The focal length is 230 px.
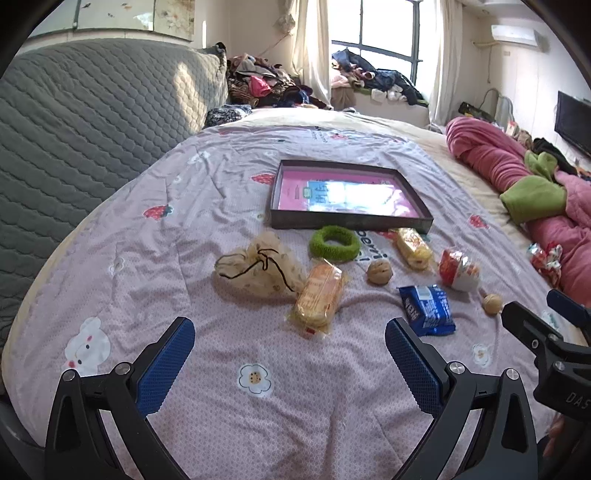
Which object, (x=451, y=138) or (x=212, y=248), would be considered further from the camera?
(x=451, y=138)

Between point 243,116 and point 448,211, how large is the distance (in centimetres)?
124.7

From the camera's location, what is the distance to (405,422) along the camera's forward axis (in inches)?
5.82

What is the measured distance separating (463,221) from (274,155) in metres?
0.519

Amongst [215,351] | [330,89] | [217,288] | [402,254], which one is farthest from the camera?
[330,89]

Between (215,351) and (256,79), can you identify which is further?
(256,79)

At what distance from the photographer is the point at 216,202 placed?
1.395 ft

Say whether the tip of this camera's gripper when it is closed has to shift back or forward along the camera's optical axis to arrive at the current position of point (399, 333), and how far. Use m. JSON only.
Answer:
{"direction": "back", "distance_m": 0.037}

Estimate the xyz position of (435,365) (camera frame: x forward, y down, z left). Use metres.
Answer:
(0.064, 0.041, -0.052)

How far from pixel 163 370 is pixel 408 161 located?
80.7 cm

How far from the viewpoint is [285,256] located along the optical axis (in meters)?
0.254

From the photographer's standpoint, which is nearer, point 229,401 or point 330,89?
point 229,401

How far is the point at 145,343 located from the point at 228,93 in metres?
1.815

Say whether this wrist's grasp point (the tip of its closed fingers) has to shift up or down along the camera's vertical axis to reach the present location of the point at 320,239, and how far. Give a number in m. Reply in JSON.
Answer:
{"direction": "up", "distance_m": 0.055}

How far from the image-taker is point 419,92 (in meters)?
2.223

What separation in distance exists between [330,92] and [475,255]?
2517 millimetres

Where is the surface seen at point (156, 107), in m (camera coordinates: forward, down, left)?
(0.651, -0.579, 0.537)

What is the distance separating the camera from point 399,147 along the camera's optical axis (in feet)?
2.434

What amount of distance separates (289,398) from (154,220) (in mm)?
373

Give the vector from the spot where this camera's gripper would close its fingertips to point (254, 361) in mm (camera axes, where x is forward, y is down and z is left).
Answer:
(73, 71, 36)

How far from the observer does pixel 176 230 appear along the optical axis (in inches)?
13.86

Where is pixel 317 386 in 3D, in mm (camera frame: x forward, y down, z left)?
(185, 123, -23)

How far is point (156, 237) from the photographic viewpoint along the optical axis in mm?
337

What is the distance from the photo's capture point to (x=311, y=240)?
13.10 inches

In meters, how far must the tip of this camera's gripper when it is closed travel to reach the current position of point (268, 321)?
0.119

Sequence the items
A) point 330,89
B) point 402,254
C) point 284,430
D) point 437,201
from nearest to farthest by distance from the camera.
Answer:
1. point 284,430
2. point 402,254
3. point 437,201
4. point 330,89

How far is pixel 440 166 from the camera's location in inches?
24.95
